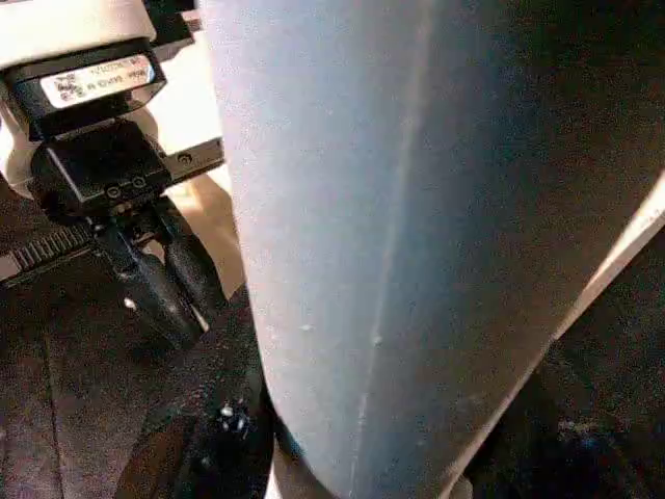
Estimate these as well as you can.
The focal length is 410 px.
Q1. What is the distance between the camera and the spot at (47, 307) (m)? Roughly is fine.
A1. 0.26 m

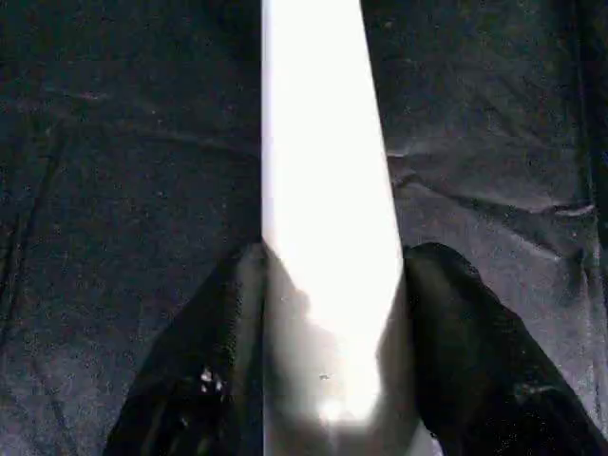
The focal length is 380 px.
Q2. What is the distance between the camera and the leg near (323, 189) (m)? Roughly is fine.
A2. 0.10 m

